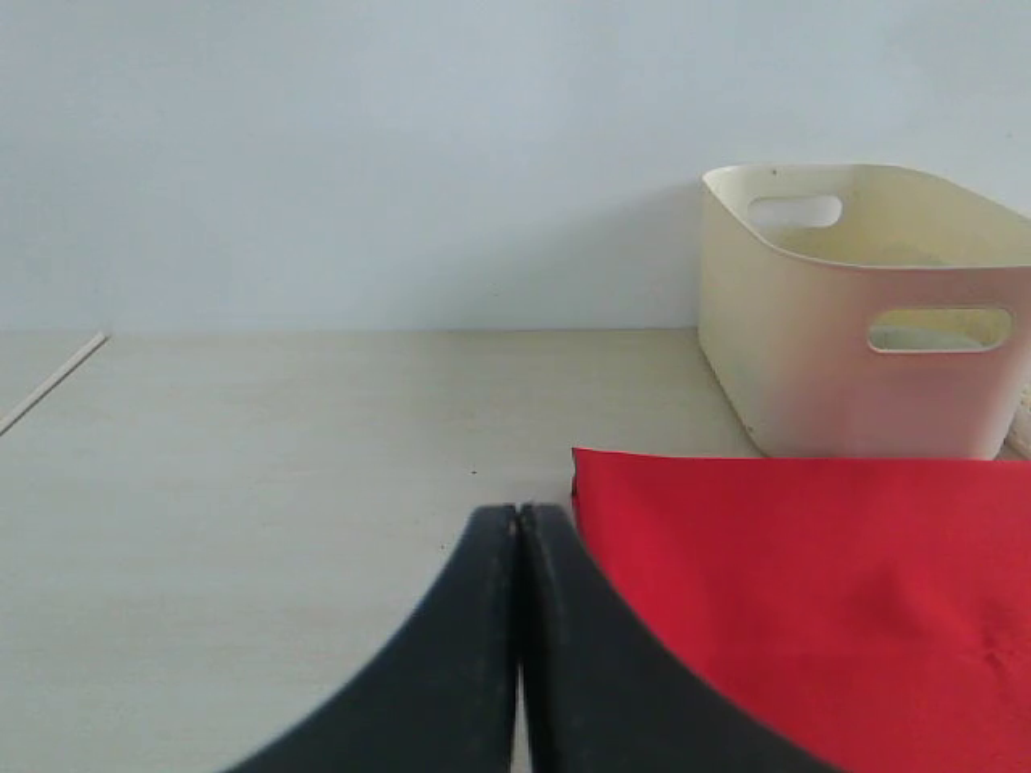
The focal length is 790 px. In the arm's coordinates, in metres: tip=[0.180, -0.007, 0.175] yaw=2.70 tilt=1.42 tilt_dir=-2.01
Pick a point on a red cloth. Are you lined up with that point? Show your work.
Red cloth: at (806, 596)
Where the gripper would land if it went straight down: below the image
Error right in the image: about 0.143 m
Error up in the image: about 0.191 m
Image right, in the arm's axes = (cos(yaw), sin(yaw)) = (cos(2.70), sin(2.70)) = (-0.904, 0.427)
Image up, in the arm's axes = (-sin(yaw), cos(yaw)) = (-0.427, -0.904)
Move = error right * image right + error up * image up = 0.143 * (-0.904, 0.427) + 0.191 * (-0.427, -0.904) = (-0.211, -0.112) m
New position = tip + move = (0.180, -0.007) + (-0.211, -0.112) = (-0.031, -0.119) m
Length of the move = sqrt((-0.211)^2 + (-0.112)^2) = 0.239 m
Lined up (within 0.02 m)? 0.239 >= 0.02, so no
